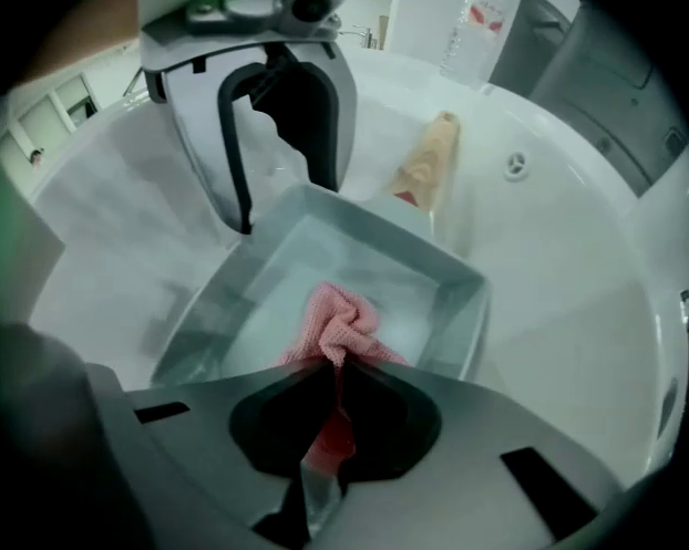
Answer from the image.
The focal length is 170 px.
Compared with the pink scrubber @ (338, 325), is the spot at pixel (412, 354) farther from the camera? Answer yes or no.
Yes
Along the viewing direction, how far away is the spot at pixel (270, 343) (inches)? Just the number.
5
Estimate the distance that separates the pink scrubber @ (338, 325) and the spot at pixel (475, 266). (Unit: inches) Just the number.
5
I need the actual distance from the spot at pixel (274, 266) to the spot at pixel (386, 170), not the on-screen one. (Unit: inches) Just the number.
6
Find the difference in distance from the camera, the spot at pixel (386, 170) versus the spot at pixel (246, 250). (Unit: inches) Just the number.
2
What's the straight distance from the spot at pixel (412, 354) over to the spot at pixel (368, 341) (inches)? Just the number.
2
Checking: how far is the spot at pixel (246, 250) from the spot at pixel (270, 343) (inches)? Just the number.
3
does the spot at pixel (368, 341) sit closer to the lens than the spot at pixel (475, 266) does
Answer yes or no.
Yes
